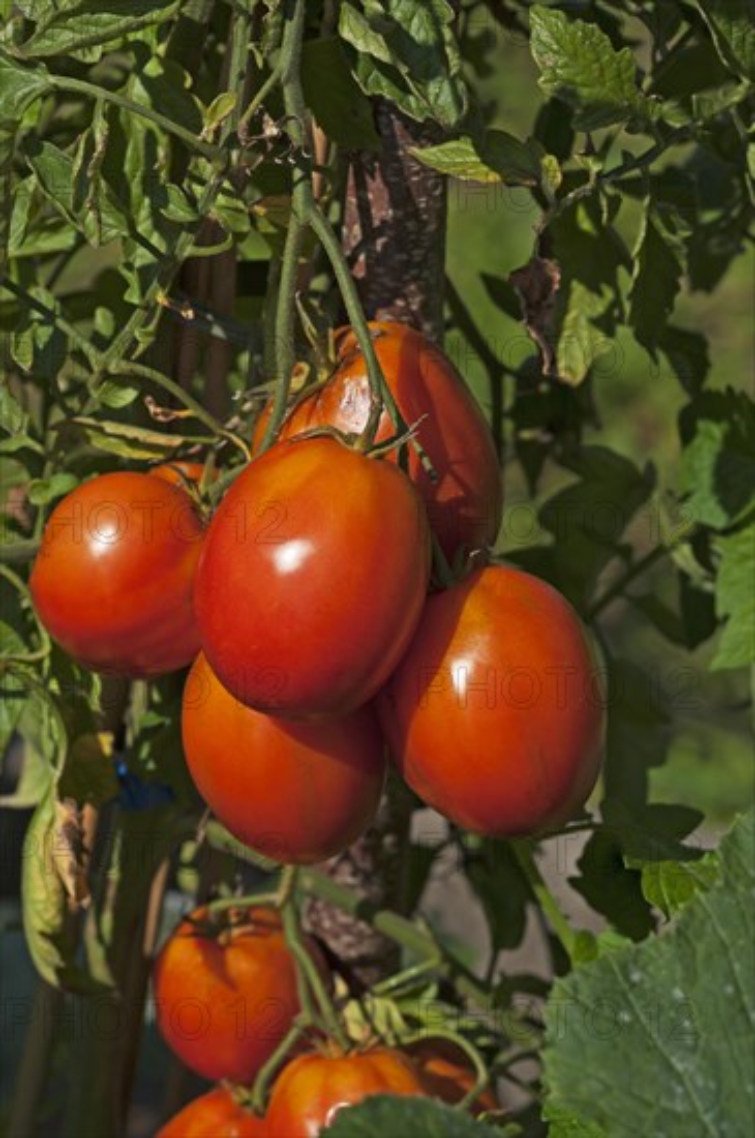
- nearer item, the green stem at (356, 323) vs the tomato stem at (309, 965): The green stem
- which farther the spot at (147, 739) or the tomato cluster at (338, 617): The spot at (147, 739)
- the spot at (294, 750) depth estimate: 81.6 centimeters
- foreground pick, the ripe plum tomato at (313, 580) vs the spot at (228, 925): The ripe plum tomato at (313, 580)
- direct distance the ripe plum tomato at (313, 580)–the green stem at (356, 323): 6.7 centimeters
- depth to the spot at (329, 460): 77.2 centimeters
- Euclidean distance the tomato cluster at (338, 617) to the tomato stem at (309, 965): 22.5 centimeters
